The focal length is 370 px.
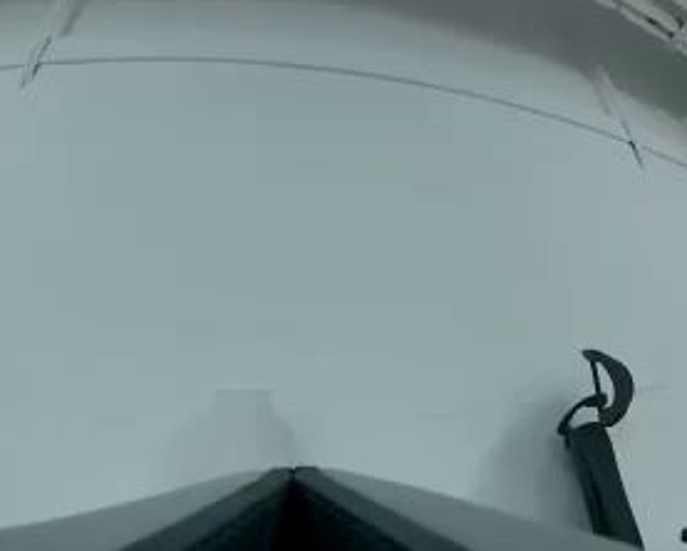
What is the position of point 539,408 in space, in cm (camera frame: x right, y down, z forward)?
(55.2, 36.4, 97.2)

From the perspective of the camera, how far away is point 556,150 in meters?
1.416

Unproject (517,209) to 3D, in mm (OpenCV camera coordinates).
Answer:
(584, -219, 1214)

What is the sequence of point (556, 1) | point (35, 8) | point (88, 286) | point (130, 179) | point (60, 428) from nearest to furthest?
point (60, 428) < point (88, 286) < point (130, 179) < point (35, 8) < point (556, 1)

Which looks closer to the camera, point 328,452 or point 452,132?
point 328,452

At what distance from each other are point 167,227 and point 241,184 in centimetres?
23.2

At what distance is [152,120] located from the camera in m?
0.981

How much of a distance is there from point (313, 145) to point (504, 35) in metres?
1.395

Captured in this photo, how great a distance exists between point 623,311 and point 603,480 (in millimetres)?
701

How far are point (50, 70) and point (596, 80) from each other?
259.9cm

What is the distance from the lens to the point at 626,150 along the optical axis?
161.6cm

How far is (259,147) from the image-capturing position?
103.6 cm

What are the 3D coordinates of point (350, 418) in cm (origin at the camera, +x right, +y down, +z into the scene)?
(2.1, 32.6, 82.9)

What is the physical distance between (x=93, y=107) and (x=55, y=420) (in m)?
0.907

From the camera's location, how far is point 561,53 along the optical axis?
5.988 ft

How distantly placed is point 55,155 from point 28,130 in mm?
163

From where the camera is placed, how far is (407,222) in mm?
1071

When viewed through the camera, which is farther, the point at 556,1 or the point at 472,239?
the point at 556,1

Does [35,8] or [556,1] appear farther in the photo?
[556,1]

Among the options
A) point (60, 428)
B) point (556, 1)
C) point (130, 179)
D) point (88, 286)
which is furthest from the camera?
point (556, 1)

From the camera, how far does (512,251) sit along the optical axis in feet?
3.740

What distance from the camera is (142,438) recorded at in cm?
68.9

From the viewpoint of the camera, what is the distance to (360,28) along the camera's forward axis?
1402mm
